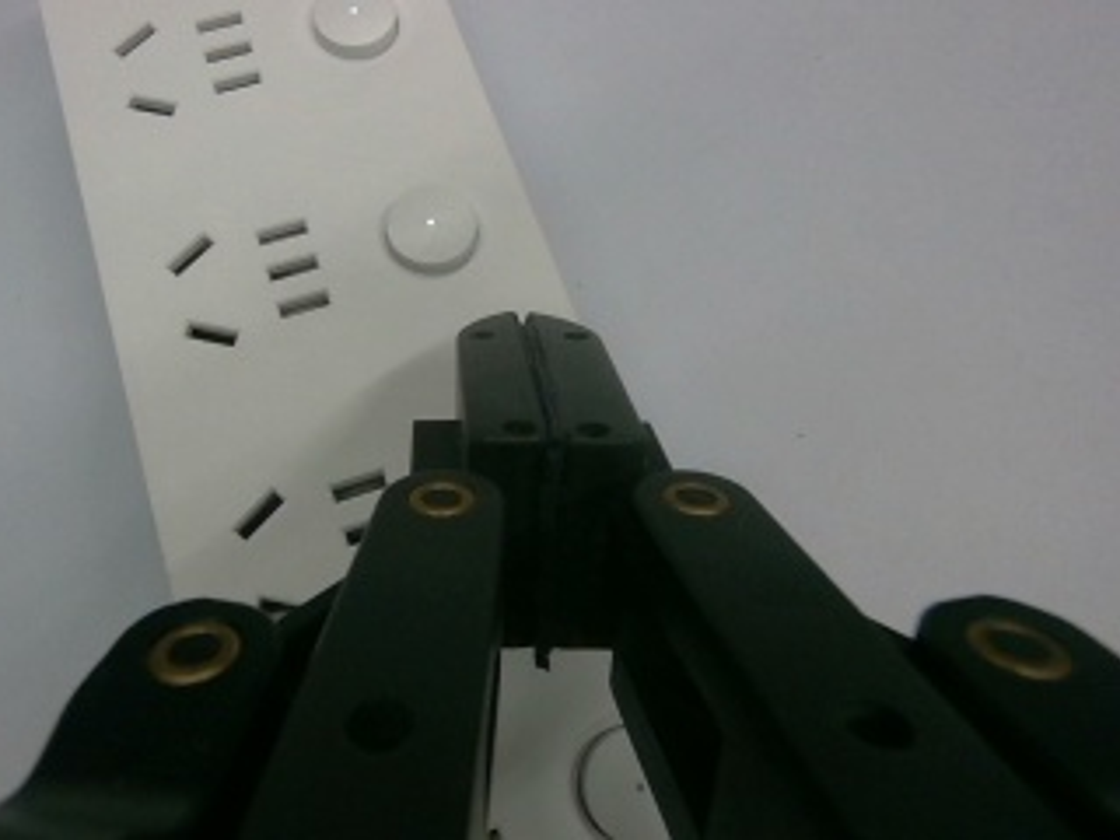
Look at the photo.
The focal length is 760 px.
Query: Width across the round button located at (428, 218), please.
[1] 52 mm
[2] 27 mm
[3] 101 mm
[4] 14 mm
Result: [4] 14 mm
Query: How far does the white power strip located at (313, 222) lie from the point of view of this shot?
[1] 119 mm
[2] 63 mm
Result: [1] 119 mm
Query: depth of the round button located at (428, 218)
[1] 40 mm
[2] 119 mm
[3] 23 mm
[4] 69 mm
Result: [2] 119 mm
